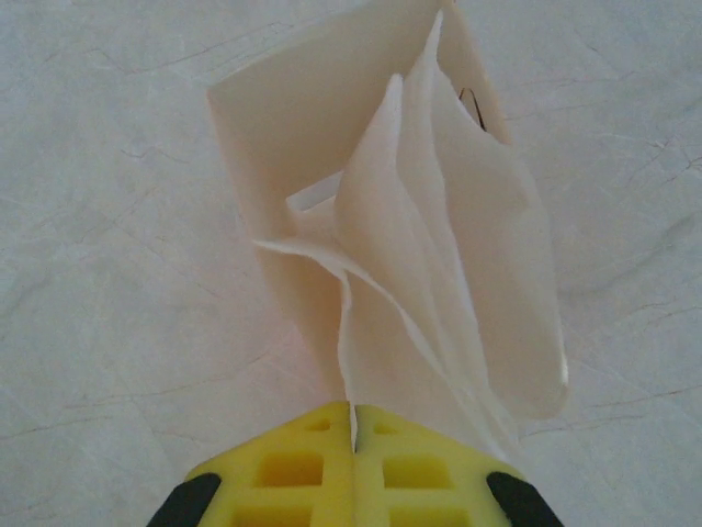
So how far away from us is point column 146, row 70 in this picture?

From the lens, point column 146, row 70 is about 19.5 centimeters away.

Give me the depth of point column 224, row 209.

The distance between the lens and point column 224, row 209 is 18.9 centimeters.

Is point column 558, row 268 out past 30 centimeters from the camera? Yes or no?

No.

Based on this photo, what's the distance between point column 558, row 268 and point column 177, row 357?

From point column 558, row 268 to point column 177, row 357 it is 16.8 centimeters.

